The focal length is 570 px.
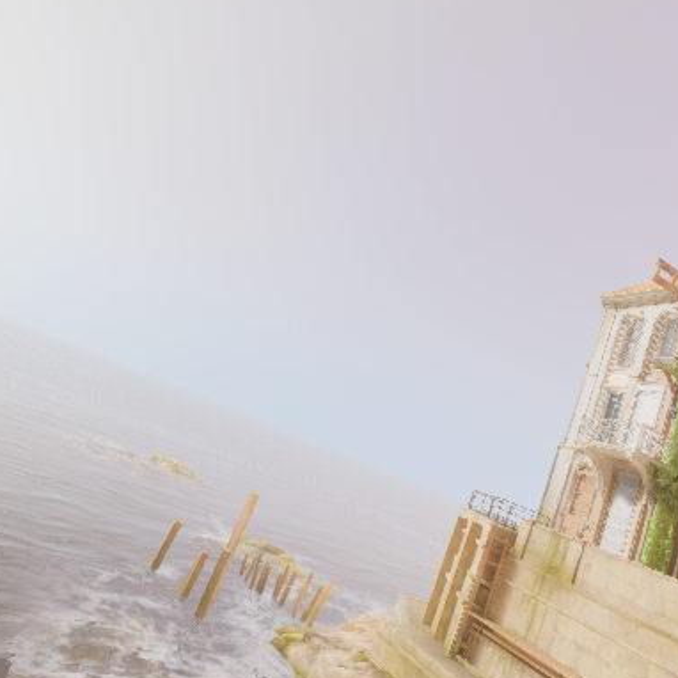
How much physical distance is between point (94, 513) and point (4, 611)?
55.3 feet

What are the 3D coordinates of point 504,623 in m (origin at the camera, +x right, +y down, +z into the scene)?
(6.18, 10.42, 20.71)

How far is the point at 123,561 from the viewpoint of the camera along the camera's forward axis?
101 ft

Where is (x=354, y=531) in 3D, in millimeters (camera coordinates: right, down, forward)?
(2436, 25505, 76466)

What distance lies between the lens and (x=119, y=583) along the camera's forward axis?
27658 mm

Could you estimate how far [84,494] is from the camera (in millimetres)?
41261

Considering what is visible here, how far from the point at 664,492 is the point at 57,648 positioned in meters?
22.0

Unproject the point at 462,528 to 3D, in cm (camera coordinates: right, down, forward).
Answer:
(616, 921, 2762)

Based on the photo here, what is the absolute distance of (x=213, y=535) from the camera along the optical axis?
44058 mm

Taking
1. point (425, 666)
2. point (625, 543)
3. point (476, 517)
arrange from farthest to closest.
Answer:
point (476, 517)
point (625, 543)
point (425, 666)

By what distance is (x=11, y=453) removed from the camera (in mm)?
44964

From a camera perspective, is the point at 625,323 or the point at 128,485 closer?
the point at 625,323

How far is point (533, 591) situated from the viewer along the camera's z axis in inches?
798

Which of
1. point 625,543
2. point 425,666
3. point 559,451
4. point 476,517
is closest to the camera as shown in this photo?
point 425,666

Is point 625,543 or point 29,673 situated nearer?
point 29,673

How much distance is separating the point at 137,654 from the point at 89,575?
8.13 meters

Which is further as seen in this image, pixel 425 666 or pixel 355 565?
pixel 355 565

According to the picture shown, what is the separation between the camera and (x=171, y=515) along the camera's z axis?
1771 inches

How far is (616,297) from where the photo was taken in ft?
94.0

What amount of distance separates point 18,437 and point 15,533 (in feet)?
85.0

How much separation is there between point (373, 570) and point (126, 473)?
81.5ft

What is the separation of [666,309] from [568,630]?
1545 centimetres

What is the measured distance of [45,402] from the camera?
83611 millimetres
